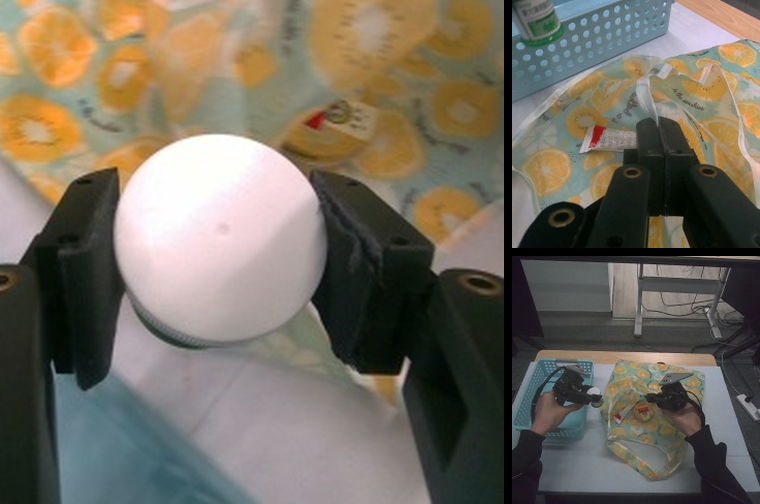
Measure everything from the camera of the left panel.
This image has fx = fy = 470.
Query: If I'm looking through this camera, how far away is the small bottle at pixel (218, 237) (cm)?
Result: Maybe 7.8cm.
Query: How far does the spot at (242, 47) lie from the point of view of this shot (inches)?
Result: I'd estimate 7.3in.
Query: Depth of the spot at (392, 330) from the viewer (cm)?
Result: I'd say 7.6cm.
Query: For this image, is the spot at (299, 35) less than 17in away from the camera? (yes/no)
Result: yes
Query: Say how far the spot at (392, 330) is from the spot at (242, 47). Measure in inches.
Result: Estimated: 5.7in.
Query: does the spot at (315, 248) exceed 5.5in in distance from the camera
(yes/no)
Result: no
